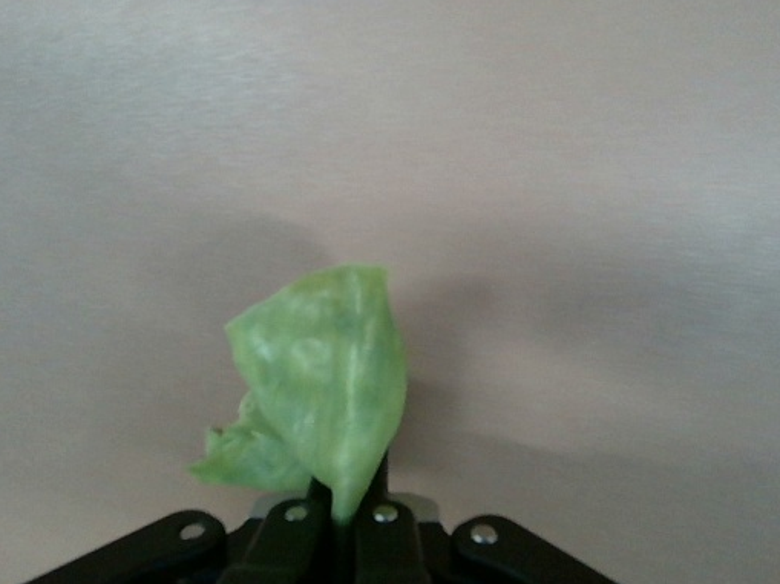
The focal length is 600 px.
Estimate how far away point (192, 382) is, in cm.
17.2
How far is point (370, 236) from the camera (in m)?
0.162
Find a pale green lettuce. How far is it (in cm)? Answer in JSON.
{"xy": [321, 387], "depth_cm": 12.7}
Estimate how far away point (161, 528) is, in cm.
11.4
